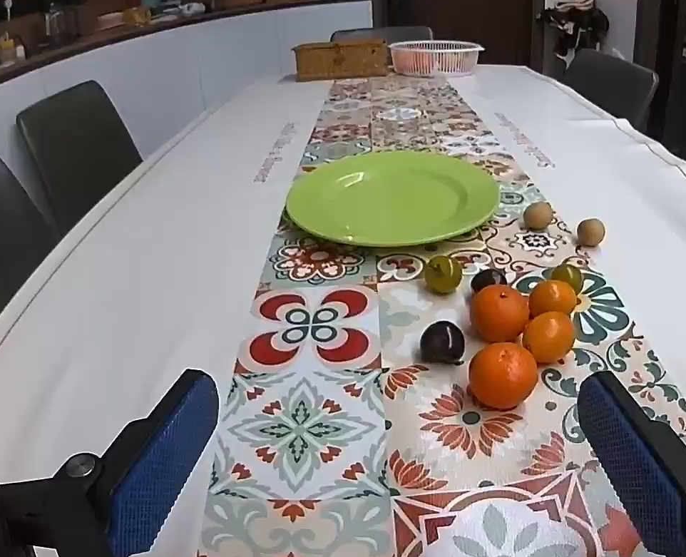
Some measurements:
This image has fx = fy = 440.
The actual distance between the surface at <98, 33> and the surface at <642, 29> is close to 242.3 cm.
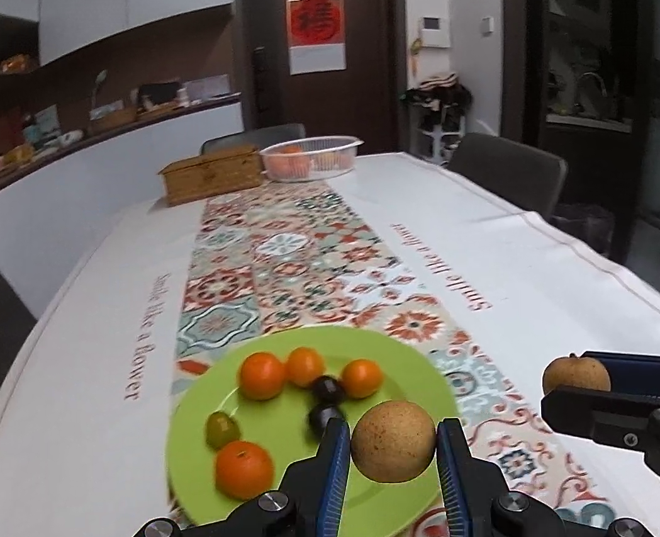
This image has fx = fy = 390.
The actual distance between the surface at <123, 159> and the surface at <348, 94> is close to 136.5 cm.
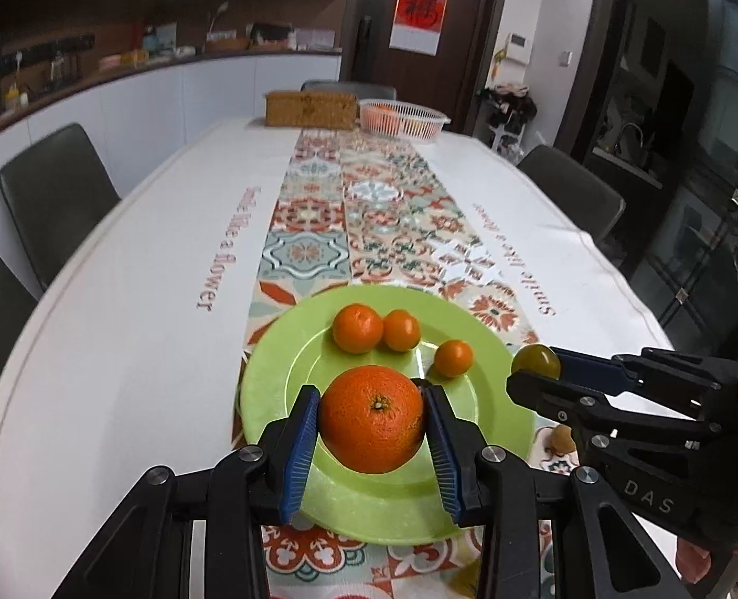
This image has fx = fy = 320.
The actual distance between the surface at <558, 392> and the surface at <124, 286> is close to 39.5 cm.
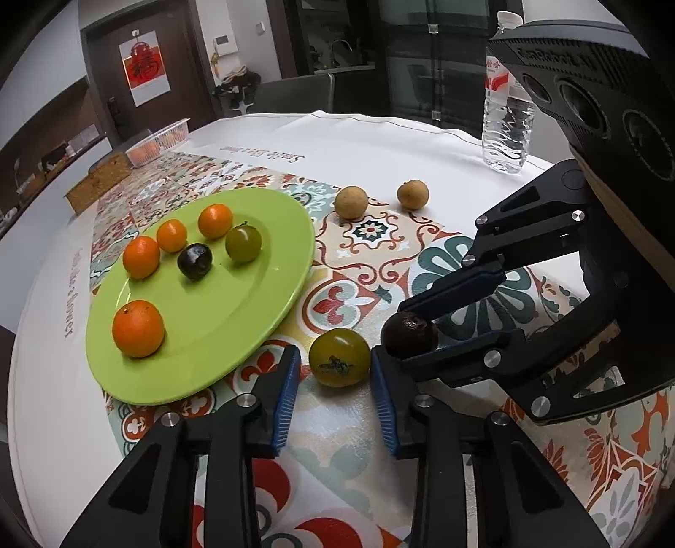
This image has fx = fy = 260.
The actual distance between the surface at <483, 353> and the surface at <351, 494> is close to 8.3 cm.
